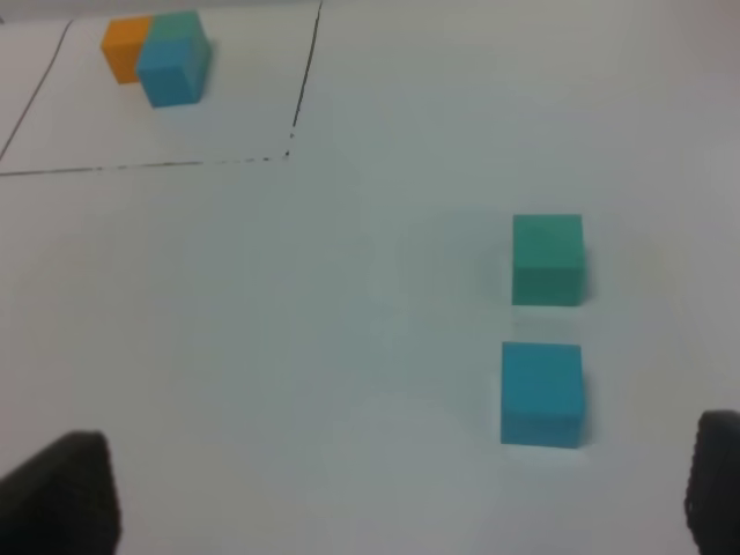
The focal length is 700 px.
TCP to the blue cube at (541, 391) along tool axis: 20.7 cm
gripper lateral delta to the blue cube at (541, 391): 9.0 cm to the right
